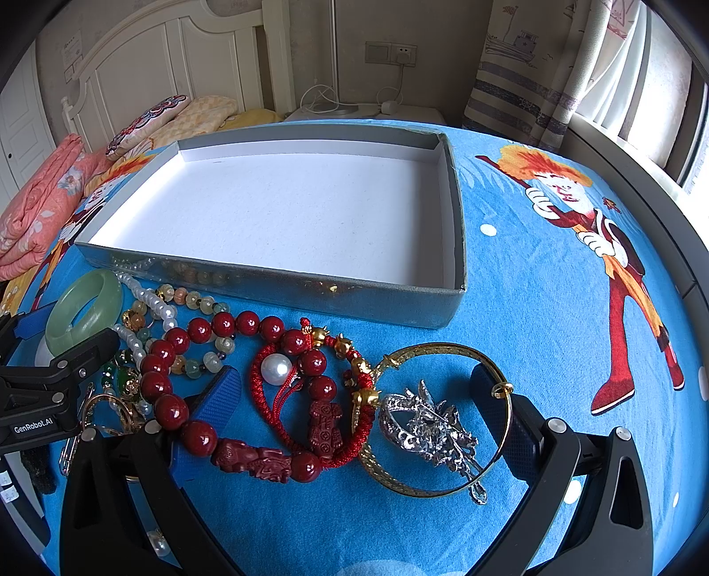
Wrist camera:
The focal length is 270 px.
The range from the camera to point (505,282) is 144 mm.
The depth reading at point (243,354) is 119 mm.
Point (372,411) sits 96 mm from the camera.
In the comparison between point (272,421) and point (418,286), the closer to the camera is point (272,421).
